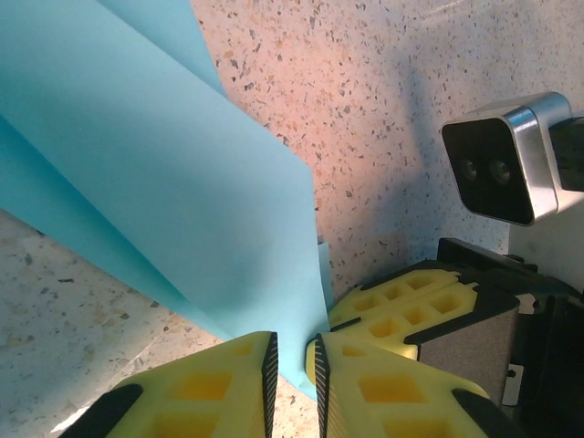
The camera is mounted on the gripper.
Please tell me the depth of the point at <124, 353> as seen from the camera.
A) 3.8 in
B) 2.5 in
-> A
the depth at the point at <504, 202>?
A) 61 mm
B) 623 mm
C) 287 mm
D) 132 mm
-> D
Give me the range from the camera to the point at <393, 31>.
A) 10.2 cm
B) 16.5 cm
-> B
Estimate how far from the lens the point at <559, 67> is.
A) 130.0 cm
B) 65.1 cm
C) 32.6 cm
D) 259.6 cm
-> C
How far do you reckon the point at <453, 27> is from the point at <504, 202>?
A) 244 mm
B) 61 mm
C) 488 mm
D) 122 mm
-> D
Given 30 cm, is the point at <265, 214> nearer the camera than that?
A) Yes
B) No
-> A
